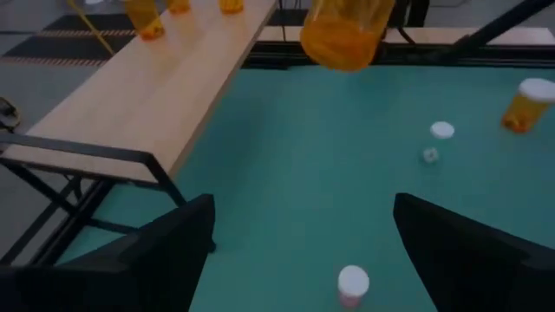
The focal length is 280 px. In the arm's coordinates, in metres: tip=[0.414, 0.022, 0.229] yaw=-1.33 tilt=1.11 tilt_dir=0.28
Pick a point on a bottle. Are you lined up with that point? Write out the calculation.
Bottle: at (348, 35)
Going straight down, the gripper lands: below the image
Offset right in the image ≈ 0.025 m
Offset up in the image ≈ 0.069 m
Image right, in the arm's axes = (cos(yaw), sin(yaw)) = (cos(-1.33), sin(-1.33)) = (0.238, -0.971)
Image up, in the arm's axes = (-sin(yaw), cos(yaw)) = (0.971, 0.238)
Move = offset right · image right + offset up · image up = 0.025 · (0.238, -0.971) + 0.069 · (0.971, 0.238) = (0.073, -0.008) m
New position = tip + move = (0.414, 0.022) + (0.073, -0.008) = (0.487, 0.014) m
Distance to move = √(0.073² + (-0.008)²) = 0.073 m
Lined up (within 0.02 m)? 0.073 ≥ 0.02, so no
